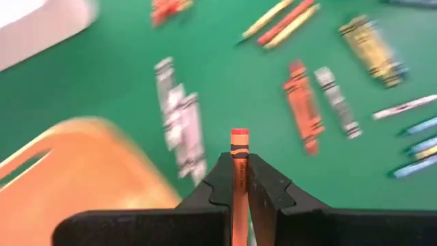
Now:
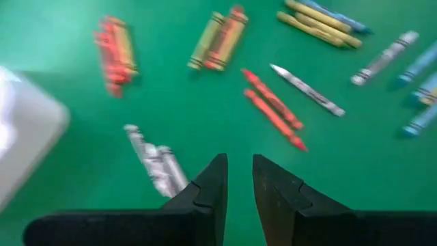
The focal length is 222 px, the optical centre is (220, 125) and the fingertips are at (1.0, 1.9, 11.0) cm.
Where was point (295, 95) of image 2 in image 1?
[324, 104]
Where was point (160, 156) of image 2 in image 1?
[185, 104]
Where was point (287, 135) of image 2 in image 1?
[304, 135]
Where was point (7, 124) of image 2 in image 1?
out of view
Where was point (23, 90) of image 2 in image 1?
out of view
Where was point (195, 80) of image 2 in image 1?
[241, 47]
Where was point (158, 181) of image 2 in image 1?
[171, 132]
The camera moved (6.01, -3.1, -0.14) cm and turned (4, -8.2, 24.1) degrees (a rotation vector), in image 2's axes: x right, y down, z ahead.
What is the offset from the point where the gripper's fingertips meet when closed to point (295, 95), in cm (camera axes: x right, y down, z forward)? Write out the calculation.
Match in image 1: (324, 104)
Lens distortion: small
With the camera's turn undone = (324, 104) rotated by (-4, 8.2, -24.1) degrees = (347, 68)
Shift in x = 347 − 295 = 52 px
Pixels from centre = 347 − 220 = 127 px
Depth = (focal length × move right − pixels from centre × move ahead) / shift = (222 × 6.01 − 127 × (-0.14)) / 52 = (1334.22 − (-17.78)) / 52 = 1352 / 52 = 26.0 cm
Right of the camera = (x − centre x) × depth / focal length = (295 − 220) × 26.0 / 222 = 8.8 cm
Down from the camera = (y − centre y) × depth / focal length = (95 − 125) × 26.0 / 222 = -3.5 cm
From the fingertips = (right, down, depth) − fingertips = (8.8, -3.5, 26.0) − (1.0, 1.9, 11.0) = (7.8, -5.4, 15.0) cm
Between the fingers? no
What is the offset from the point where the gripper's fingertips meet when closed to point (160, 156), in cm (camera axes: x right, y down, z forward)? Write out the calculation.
Match in image 1: (185, 104)
Lens distortion: small
With the camera's turn undone = (185, 104) rotated by (-4, 8.2, -24.1) degrees = (214, 129)
Shift in x = 214 − 160 = 54 px
Pixels from centre = 214 − 220 = -6 px
Depth = (focal length × move right − pixels from centre × move ahead) / shift = (222 × 6.01 − (-6) × (-0.14)) / 54 = (1334.22 − 0.84) / 54 = 1333.38 / 54 = 24.7 cm
Right of the camera = (x − centre x) × depth / focal length = (160 − 220) × 24.7 / 222 = -6.7 cm
Down from the camera = (y − centre y) × depth / focal length = (156 − 125) × 24.7 / 222 = 3.4 cm
From the fingertips = (right, down, depth) − fingertips = (-6.7, 3.4, 24.7) − (1.0, 1.9, 11.0) = (-7.7, 1.5, 13.7) cm
Between the fingers? no
